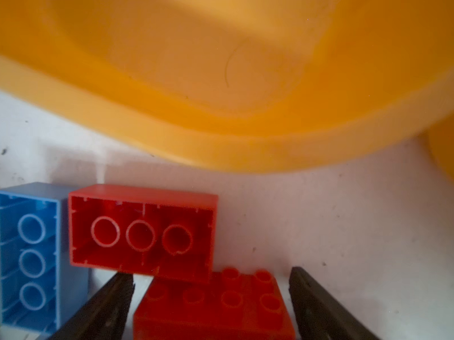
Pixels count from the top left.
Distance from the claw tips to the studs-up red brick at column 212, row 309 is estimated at 1.6 centimetres.
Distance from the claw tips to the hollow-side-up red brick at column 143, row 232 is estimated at 3.8 centimetres.
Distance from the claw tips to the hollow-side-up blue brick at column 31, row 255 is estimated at 8.7 centimetres.
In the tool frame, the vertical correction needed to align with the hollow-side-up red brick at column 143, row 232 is 2.3 centimetres up.
